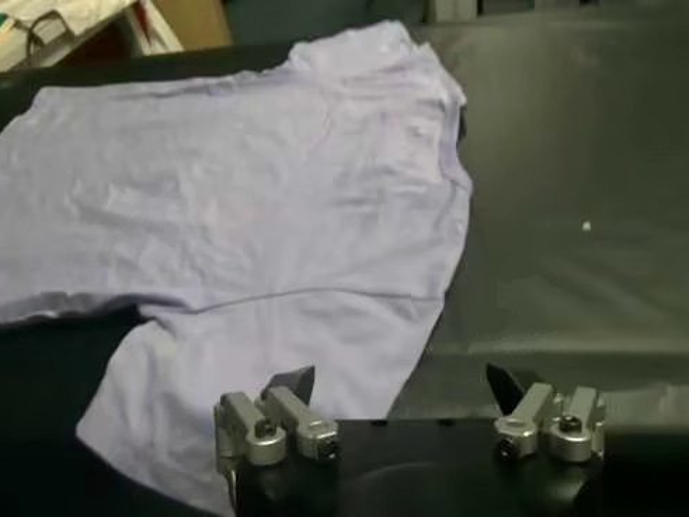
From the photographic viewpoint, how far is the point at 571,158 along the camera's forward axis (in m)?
0.40

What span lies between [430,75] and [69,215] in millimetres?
402

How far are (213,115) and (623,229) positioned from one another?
447 mm

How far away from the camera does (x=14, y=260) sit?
0.40 metres

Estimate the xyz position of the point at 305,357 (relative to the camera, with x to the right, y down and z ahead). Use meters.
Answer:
(-0.024, 0.061, 0.287)

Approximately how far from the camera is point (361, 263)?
0.34m

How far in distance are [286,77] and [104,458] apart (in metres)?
0.48

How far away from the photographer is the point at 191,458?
251mm

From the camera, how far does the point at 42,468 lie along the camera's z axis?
267mm

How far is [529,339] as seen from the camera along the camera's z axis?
274 mm

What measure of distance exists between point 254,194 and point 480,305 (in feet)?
0.74

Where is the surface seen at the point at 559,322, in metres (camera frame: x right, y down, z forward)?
(0.135, 0.040, 0.280)

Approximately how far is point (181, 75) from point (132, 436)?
537 mm

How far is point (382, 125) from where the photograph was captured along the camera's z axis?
1.575 feet

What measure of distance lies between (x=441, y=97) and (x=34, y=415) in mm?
443

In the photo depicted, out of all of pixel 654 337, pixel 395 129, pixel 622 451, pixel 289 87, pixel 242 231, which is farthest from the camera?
pixel 289 87

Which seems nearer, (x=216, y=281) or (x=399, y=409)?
(x=399, y=409)

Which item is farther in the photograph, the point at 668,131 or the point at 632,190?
the point at 668,131

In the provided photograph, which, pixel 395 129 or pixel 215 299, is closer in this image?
pixel 215 299

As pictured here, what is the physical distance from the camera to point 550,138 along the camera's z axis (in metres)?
0.43

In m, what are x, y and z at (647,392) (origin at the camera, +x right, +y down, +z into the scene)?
(0.166, 0.074, 0.239)

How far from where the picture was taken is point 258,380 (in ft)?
0.92

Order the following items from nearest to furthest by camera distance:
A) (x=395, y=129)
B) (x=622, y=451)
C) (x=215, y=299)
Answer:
(x=622, y=451) < (x=215, y=299) < (x=395, y=129)
